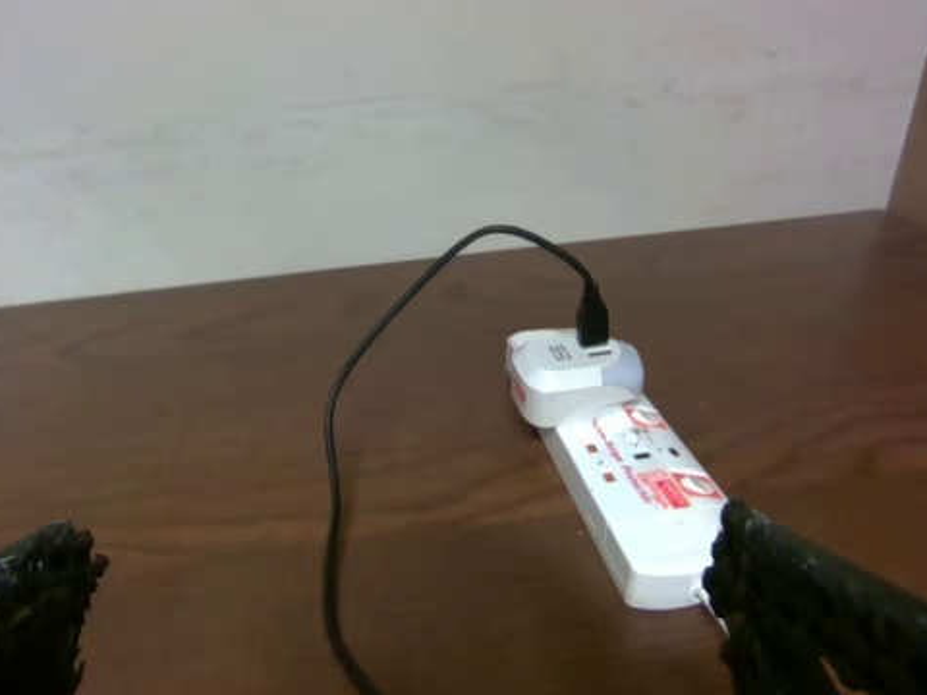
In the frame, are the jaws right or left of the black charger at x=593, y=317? Left.
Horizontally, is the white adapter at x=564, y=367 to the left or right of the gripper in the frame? Right.
